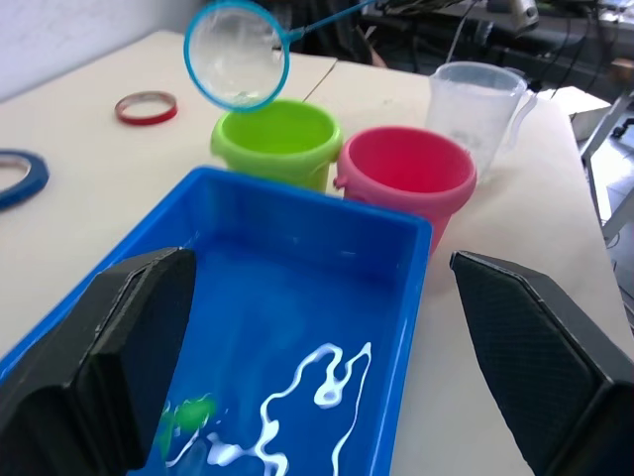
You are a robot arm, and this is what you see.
**Do you have the cup in sight?**
yes

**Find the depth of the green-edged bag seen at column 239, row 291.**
I don't see any green-edged bag in this image.

